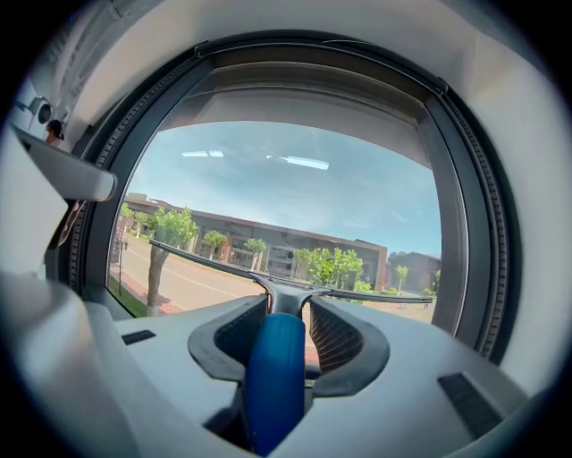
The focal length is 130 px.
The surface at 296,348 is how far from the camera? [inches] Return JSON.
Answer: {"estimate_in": 2.7}
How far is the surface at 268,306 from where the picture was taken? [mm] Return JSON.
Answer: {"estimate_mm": 96}
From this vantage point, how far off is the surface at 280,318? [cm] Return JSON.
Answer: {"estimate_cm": 8.3}
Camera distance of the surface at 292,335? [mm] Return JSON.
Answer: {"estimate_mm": 75}
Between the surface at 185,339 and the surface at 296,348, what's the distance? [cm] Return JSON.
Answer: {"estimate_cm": 6.3}
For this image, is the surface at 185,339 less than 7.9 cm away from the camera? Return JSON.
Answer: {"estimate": true}
